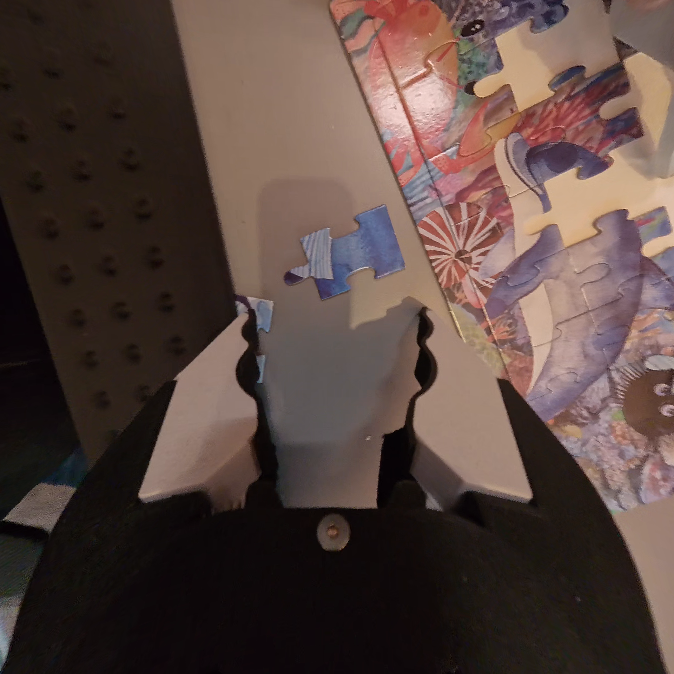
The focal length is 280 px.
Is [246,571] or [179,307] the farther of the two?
[179,307]

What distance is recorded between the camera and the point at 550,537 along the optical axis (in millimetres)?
52

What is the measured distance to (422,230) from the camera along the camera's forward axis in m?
0.143

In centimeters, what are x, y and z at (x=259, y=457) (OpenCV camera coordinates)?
(-2.0, 3.1, 7.2)

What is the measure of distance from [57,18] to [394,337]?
0.203 metres

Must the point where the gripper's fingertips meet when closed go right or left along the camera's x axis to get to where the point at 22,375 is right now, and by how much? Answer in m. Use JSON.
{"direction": "left", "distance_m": 0.174}

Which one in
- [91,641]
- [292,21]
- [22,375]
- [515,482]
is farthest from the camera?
[22,375]

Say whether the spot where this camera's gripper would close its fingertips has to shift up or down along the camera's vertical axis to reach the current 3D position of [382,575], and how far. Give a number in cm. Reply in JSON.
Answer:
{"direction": "down", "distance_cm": 5.2}

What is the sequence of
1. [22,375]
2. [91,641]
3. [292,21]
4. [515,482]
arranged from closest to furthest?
[91,641], [515,482], [292,21], [22,375]

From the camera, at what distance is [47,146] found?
12.7 centimetres

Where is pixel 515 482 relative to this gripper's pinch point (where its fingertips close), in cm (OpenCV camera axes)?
(3.8, 4.6, -9.1)

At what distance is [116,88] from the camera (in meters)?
0.122

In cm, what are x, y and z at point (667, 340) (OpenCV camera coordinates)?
(16.8, 0.2, 14.4)

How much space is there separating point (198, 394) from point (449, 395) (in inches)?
2.88

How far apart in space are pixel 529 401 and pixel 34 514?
144.1cm

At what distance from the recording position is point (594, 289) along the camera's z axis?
142 millimetres

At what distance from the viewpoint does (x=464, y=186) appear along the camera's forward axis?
13.9 centimetres

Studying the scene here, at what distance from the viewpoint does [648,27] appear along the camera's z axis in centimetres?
10.6

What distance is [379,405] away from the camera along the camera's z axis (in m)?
0.159

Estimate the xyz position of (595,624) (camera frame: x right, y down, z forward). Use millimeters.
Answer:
(39, 43, 42)

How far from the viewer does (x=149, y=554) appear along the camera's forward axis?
4.9cm

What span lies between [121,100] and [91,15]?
1.31 inches

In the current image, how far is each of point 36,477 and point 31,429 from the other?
8.1cm

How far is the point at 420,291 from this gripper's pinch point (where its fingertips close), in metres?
0.044

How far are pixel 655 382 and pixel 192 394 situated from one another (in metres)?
0.219

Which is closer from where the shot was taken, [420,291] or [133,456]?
[133,456]

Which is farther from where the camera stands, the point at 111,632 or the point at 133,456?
the point at 133,456
